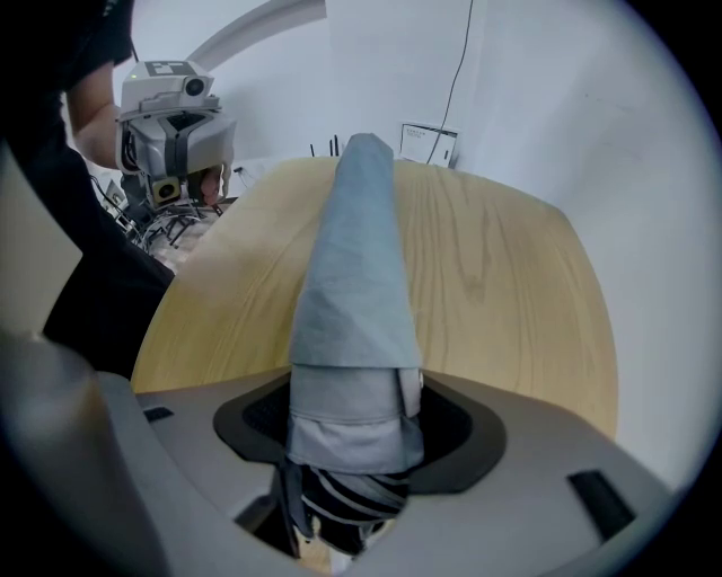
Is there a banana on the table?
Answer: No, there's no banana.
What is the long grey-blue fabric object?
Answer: It looks like a folded umbrella.
Could you check which is nearer to the camera, pixel column 429, row 305 or pixel column 387, row 134? Answer in a sentence.
Answer: Comparing pixel column 429, row 305 and pixel column 387, row 134, the smaller distance from the camera belongs to pixel column 429, row 305.
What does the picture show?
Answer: A gripper holds a folded grey-blue umbrella over a wooden table, while a person at the left holds a white and grey device.
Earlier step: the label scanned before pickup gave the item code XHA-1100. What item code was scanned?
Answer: The scanned item code was XHA-1100.
Compare pixel column 402, row 188 with the umbrella at pixel column 354, row 260: which one is closer to the camera? Answer in a sentence.
Answer: Between pixel column 402, row 188 and the umbrella at pixel column 354, row 260, the one that comes first in depth is the umbrella at pixel column 354, row 260.
